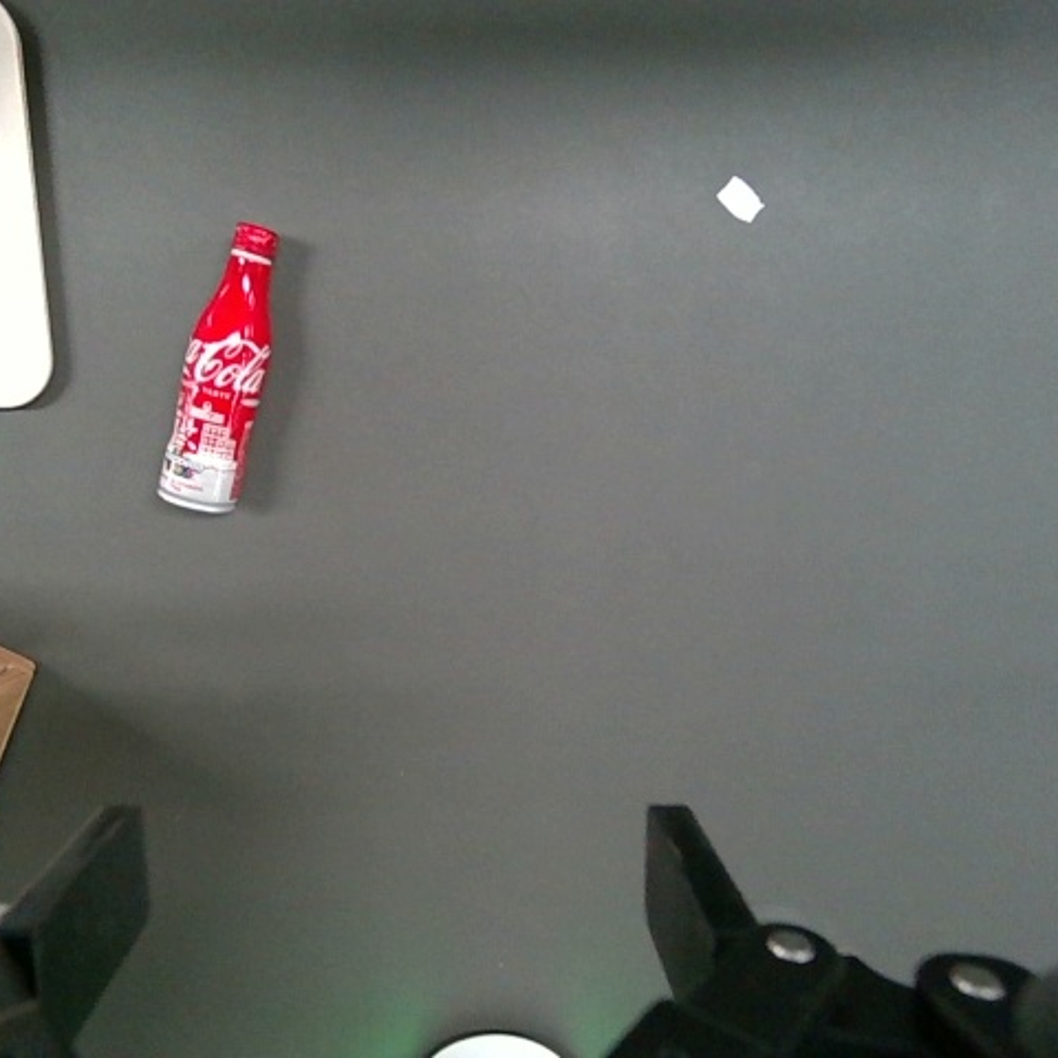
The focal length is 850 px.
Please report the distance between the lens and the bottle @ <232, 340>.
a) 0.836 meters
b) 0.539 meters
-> b)
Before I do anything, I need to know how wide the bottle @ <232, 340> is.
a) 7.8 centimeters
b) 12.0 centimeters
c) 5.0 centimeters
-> c)
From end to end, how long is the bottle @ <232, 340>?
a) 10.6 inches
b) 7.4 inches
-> b)
